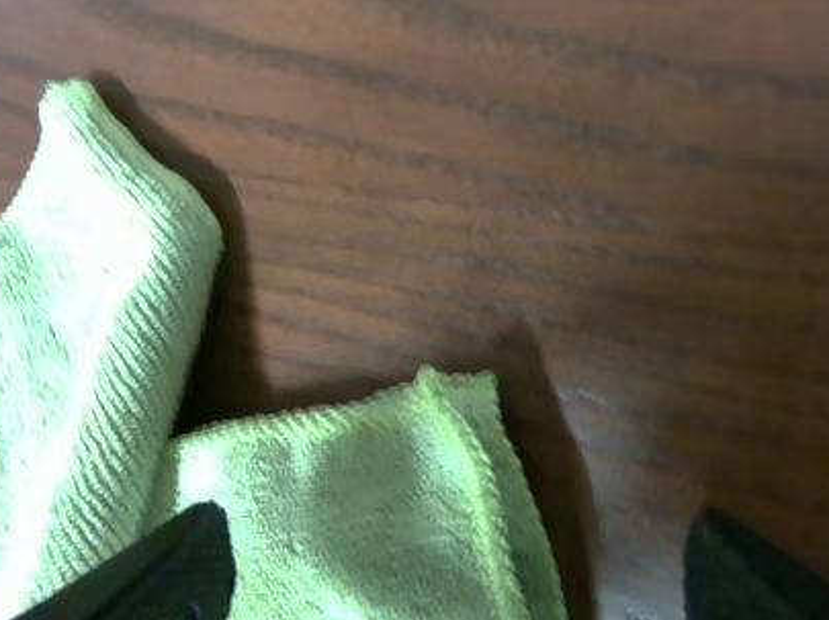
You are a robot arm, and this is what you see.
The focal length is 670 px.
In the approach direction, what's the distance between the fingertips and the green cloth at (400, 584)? approximately 0.8 cm
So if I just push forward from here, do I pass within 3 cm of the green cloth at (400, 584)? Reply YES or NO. YES
